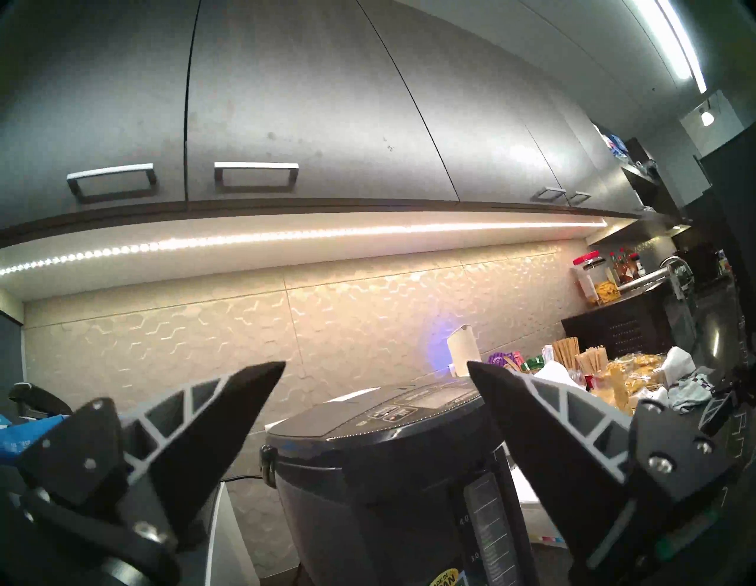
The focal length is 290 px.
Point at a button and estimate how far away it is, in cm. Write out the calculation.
Position in the image: (400, 413)
Endpoints: (386, 421), (412, 407)
Apparent size = sqrt((412 - 386)^2 + (421 - 407)^2) = 30 px
True size ≈ 2.2 cm
Distance from the camera = focal length * true size / apparent size = 290 * 2.2 / 30 = 21.3 cm
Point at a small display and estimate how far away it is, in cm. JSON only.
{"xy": [444, 395], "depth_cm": 21.8}
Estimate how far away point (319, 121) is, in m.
0.465
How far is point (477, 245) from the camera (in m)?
1.048
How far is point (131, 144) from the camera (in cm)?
31.5
